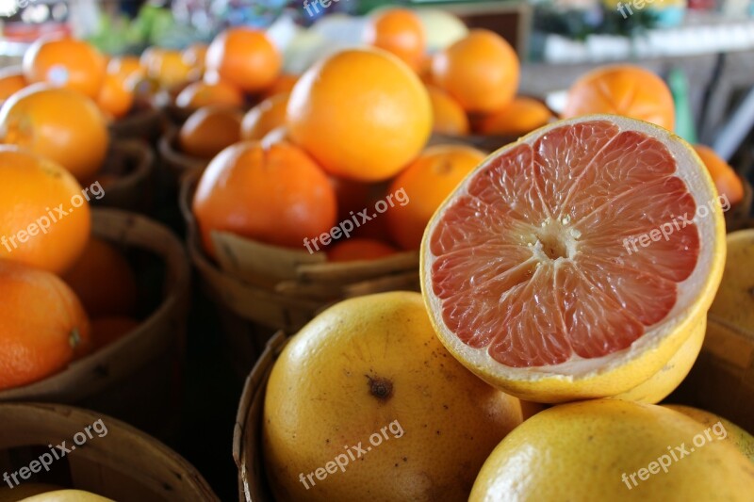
Width across the citrus fruit @ <577, 259>, please. Measure in m. Format: JSON
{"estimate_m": 0.110}
How far does the camera sit from the citrus fruit @ <577, 259> (m)? Format: JSON
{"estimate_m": 0.293}
